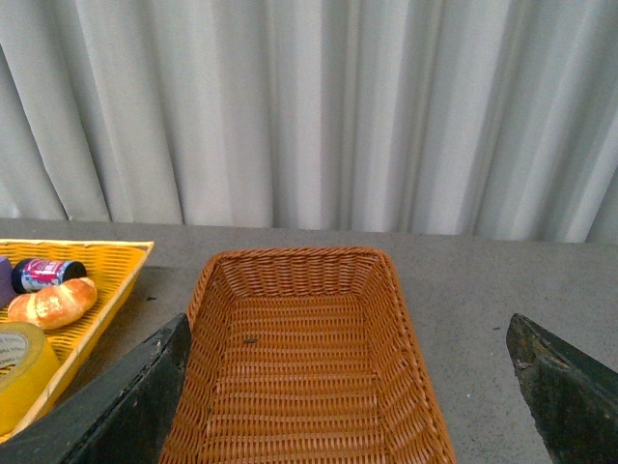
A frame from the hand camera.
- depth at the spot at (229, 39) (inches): 21.9
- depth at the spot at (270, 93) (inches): 24.8
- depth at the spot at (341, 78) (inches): 24.2
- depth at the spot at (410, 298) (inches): 21.6
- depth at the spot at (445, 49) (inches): 22.9
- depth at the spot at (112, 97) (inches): 23.5
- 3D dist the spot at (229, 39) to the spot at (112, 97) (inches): 8.2
